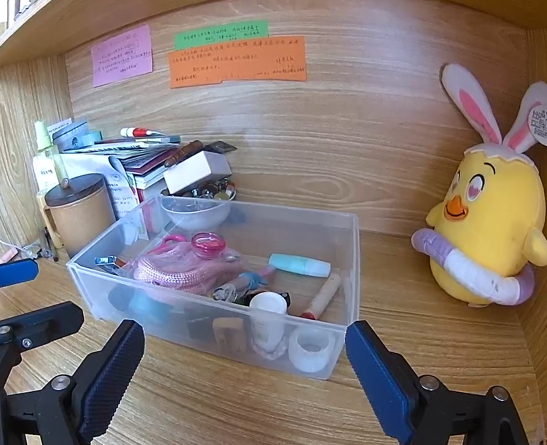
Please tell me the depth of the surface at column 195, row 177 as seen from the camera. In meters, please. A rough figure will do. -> Maybe 0.36 meters.
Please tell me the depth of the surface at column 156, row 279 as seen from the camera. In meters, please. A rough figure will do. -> Maybe 0.21 meters.
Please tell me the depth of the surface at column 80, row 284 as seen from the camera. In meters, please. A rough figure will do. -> Maybe 0.22 meters.
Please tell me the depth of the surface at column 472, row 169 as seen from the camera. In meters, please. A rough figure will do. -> Maybe 0.24 meters.
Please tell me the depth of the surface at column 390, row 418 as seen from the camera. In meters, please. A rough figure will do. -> Maybe 0.06 meters.
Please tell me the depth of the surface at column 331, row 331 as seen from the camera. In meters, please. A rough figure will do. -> Maybe 0.17 meters.
